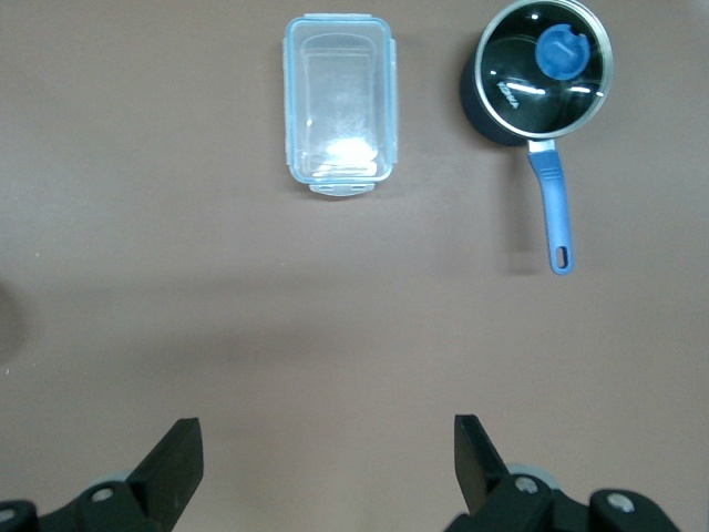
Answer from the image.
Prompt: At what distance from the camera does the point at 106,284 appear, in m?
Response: 0.61 m

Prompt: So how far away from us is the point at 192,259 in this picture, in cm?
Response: 61 cm

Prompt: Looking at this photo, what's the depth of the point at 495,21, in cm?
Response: 52 cm

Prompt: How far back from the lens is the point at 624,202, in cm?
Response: 63 cm

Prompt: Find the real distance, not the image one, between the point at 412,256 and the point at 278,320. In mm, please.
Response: 216 mm

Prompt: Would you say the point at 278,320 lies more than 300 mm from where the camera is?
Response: yes

